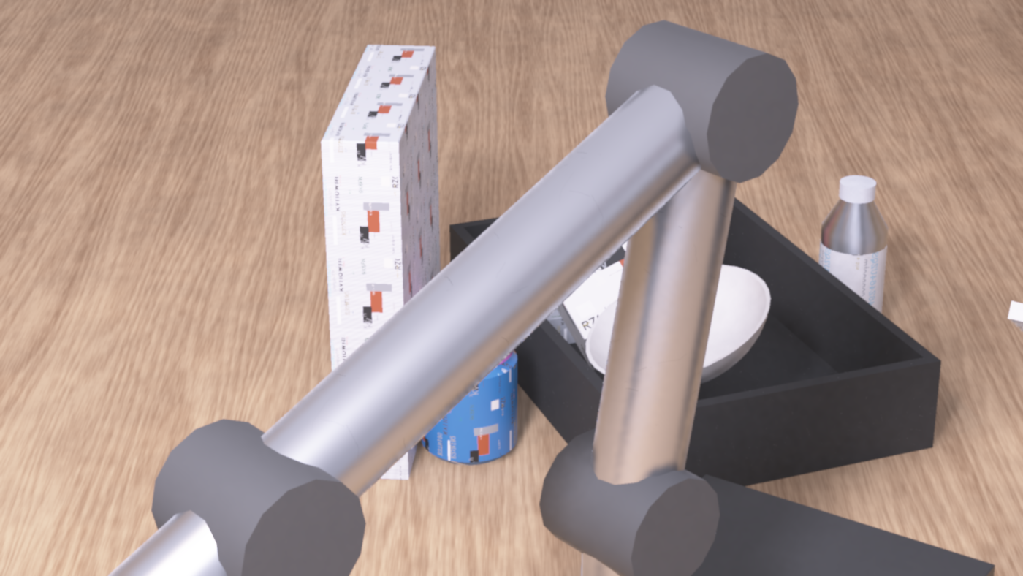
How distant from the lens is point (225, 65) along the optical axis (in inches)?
93.70

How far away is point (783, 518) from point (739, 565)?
0.068 meters

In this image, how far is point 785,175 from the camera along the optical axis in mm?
2059

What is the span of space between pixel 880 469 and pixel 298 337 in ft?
1.687

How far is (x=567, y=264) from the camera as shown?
99.7cm

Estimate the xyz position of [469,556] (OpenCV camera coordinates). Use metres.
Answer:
(-0.029, 0.188, 1.413)

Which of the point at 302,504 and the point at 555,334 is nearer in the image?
the point at 302,504

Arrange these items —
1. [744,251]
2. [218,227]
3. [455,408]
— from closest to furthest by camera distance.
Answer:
[455,408] < [744,251] < [218,227]

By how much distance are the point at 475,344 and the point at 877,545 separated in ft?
1.548

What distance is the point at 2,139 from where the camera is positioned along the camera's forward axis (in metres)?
2.161

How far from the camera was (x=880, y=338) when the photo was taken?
5.184ft

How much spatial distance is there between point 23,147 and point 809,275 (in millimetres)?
906

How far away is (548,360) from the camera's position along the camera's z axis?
156.8cm

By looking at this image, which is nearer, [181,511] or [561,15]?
[181,511]

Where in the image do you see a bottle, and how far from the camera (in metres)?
(856, 240), 1.678 metres

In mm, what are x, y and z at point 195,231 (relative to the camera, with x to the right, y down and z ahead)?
(-303, -54, 1934)

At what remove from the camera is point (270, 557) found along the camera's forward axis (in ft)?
2.966

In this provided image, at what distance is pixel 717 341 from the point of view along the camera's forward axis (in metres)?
1.560
